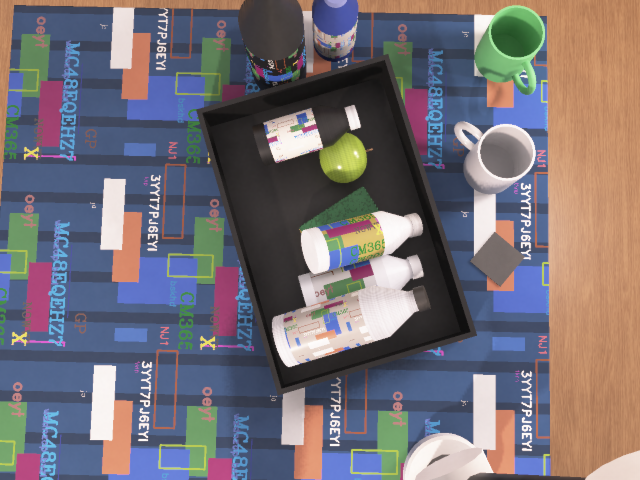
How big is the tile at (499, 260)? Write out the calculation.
Real span ≈ 5.2 cm
Edges: (482, 246), (512, 271)
Span in pixels = √((512 - 482)² + (271 - 246)²) = 39 px
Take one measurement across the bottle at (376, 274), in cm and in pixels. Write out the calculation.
Real span ≈ 15.8 cm
Edges: (301, 288), (421, 267)
Span in pixels = √((421 - 301)² + (288 - 267)²) = 122 px
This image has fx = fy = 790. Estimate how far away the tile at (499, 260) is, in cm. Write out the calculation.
Distance = focal length × real span / span in pixels = 790 × 5.2 / 39 = 105.3 cm
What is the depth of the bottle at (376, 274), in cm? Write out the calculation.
Distance = focal length × real span / span in pixels = 790 × 15.8 / 122 = 102.3 cm
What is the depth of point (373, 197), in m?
1.082
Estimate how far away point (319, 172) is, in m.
1.086
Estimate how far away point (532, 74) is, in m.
1.019
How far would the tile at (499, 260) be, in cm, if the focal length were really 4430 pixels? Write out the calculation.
Distance = focal length × real span / span in pixels = 4430 × 5.2 / 39 = 590.7 cm
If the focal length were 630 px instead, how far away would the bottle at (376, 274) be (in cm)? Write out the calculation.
Distance = focal length × real span / span in pixels = 630 × 15.8 / 122 = 81.6 cm
